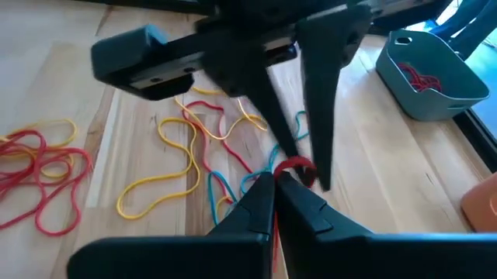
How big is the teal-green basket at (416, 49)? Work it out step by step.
Physical size ~ 16.3 cm
Opposite edges: (389, 37), (458, 113)
Apparent size = sqrt((458 - 389)**2 + (113 - 37)**2) = 103 px
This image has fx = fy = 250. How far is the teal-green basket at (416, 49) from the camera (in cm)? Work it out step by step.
Depth = focal length * physical size / apparent size = 250 * 16.3 / 103 = 39.6 cm
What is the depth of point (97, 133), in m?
0.265
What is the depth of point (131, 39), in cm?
11.5
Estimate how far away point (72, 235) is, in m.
0.207
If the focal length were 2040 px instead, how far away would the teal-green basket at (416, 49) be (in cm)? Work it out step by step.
Depth = focal length * physical size / apparent size = 2040 * 16.3 / 103 = 322.8 cm
